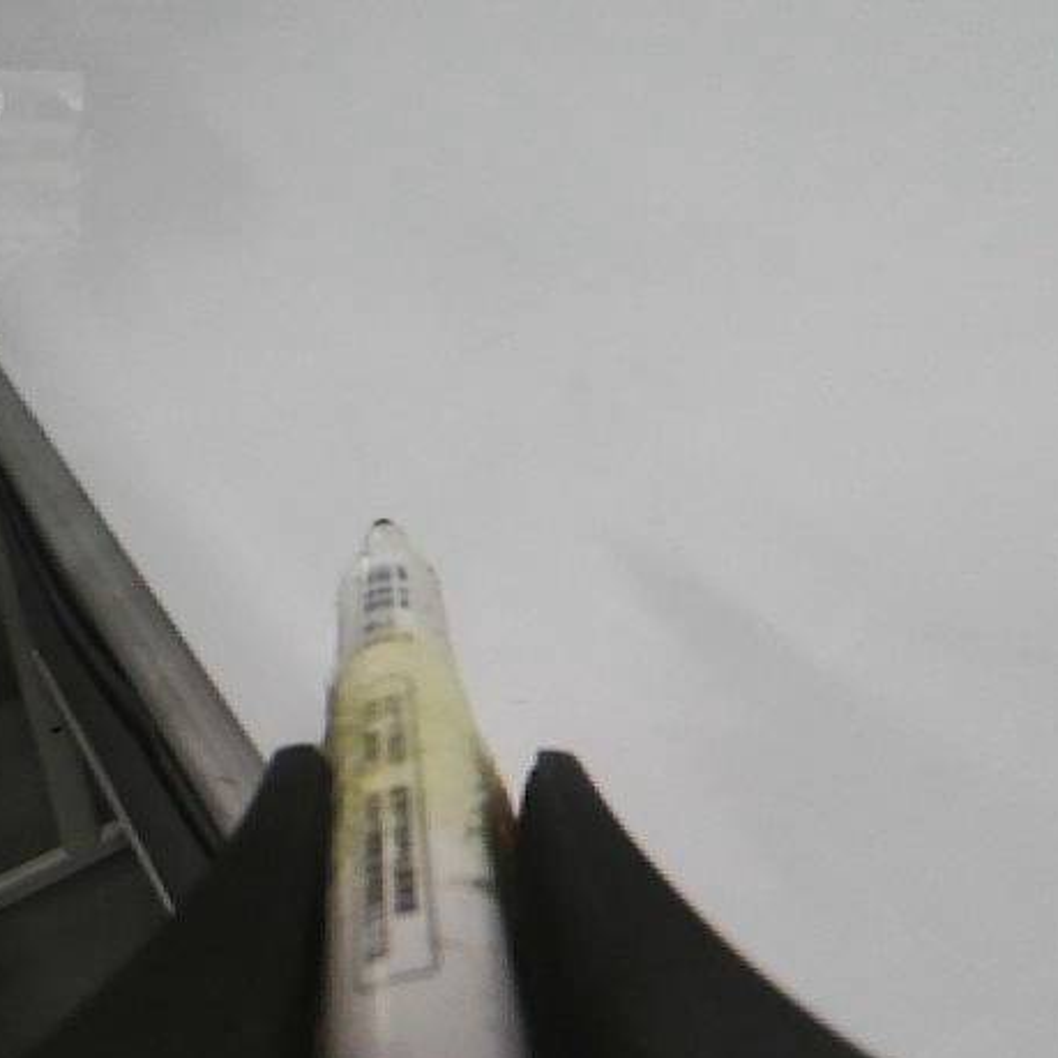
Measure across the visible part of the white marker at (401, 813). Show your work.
True size ≈ 1.5 cm
Edges: (337, 813), (508, 813)
Size in pixels = 508 − 337 = 171 px
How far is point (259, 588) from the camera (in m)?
0.325
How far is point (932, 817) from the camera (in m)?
0.222
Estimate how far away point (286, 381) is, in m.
0.351
